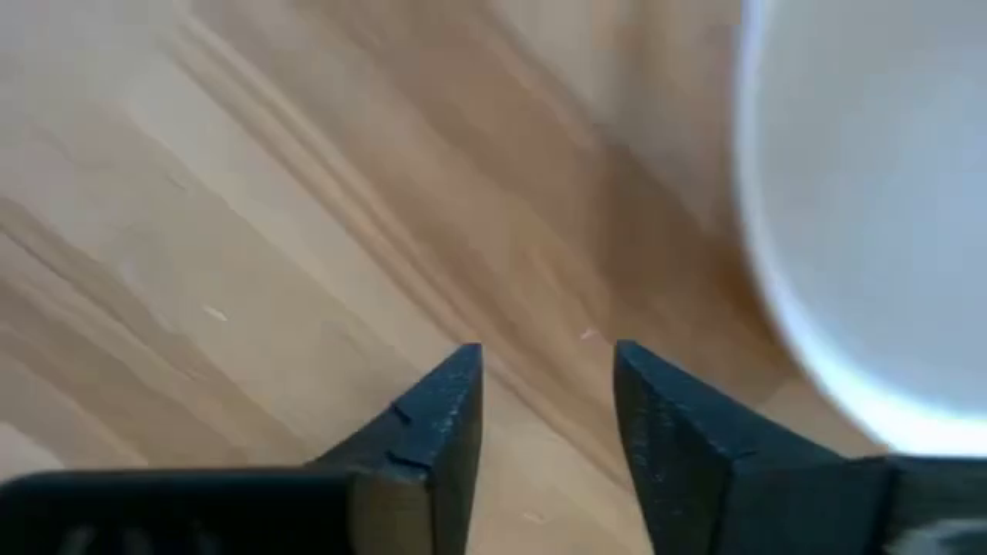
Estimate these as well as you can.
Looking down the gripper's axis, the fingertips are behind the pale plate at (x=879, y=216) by 0.027m.
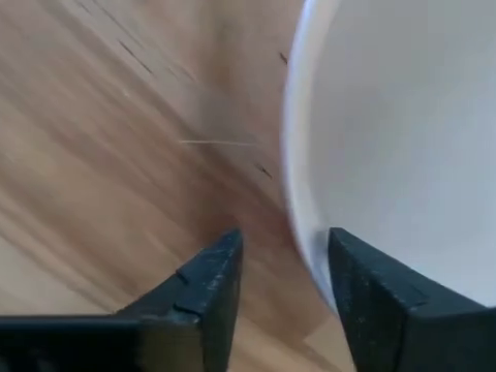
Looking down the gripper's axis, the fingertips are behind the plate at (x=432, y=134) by 0.008m.
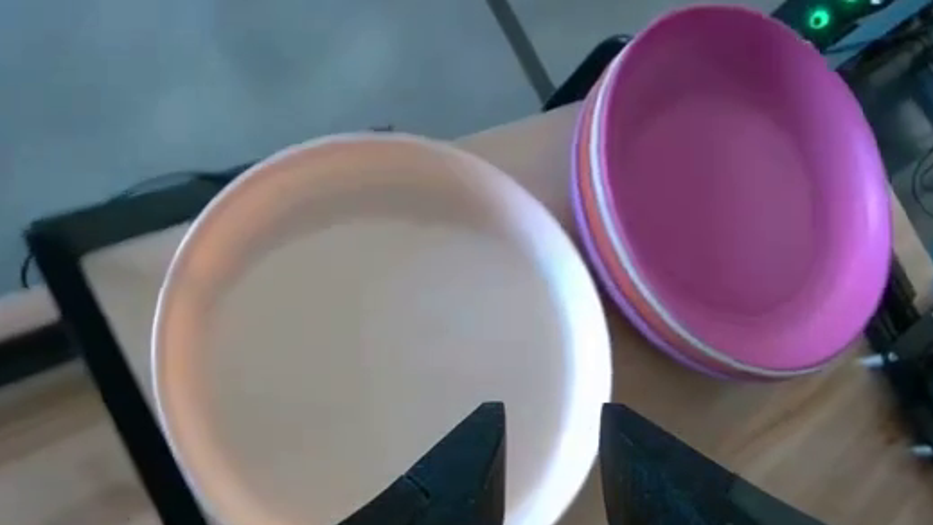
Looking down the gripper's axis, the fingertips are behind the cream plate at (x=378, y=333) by 0.136m.
